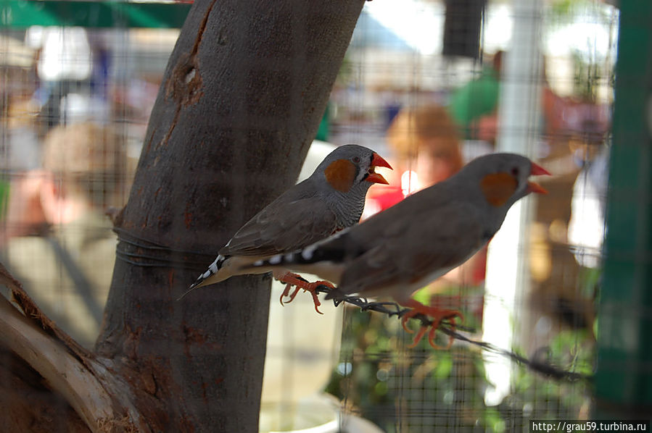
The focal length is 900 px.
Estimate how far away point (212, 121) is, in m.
0.426
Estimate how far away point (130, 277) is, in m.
0.434
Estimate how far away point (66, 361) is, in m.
0.392
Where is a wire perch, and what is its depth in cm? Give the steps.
Location: (457, 335)
Edges: (318, 287), (589, 379)
Size in the image = √((589 - 318)² + (379 - 287)²) = 286 px
True size ≈ 11.0 cm
Depth = focal length · true size / size in the image = 900 · 11.0 / 286 = 34.6 cm
